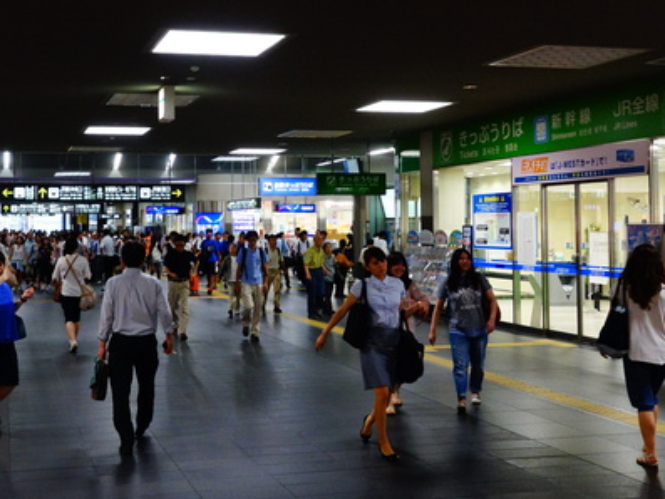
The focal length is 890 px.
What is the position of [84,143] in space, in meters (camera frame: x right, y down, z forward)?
(-5.54, -2.37, 19.32)

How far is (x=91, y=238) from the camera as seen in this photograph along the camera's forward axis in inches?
1068

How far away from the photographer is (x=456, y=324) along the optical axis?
8.74m

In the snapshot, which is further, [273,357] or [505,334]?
[505,334]

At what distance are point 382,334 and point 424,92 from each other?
700 centimetres

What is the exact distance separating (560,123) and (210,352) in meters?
6.65

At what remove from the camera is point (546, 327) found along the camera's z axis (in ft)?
49.4

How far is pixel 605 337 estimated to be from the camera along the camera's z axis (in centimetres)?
689

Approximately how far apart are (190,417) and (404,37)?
4.47m

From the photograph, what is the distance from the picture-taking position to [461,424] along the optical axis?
820 cm

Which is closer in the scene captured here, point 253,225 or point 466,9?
point 466,9

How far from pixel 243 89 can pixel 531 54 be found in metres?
4.03

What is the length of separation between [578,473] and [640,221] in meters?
7.02

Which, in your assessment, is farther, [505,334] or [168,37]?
[505,334]

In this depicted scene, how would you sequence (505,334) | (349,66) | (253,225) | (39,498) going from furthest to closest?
(253,225), (505,334), (349,66), (39,498)

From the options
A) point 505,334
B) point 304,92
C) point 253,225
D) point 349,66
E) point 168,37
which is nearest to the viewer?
point 168,37

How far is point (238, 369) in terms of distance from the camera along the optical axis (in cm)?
1100

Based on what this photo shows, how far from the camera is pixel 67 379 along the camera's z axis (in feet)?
33.2

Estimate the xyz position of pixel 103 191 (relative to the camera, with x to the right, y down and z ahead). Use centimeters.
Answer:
(-698, -175, 2645)

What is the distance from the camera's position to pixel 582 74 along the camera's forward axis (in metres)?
12.0

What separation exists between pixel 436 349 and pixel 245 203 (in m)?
17.1

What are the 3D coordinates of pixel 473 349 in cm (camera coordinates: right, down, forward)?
(133, 94, 874)

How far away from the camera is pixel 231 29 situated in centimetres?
859
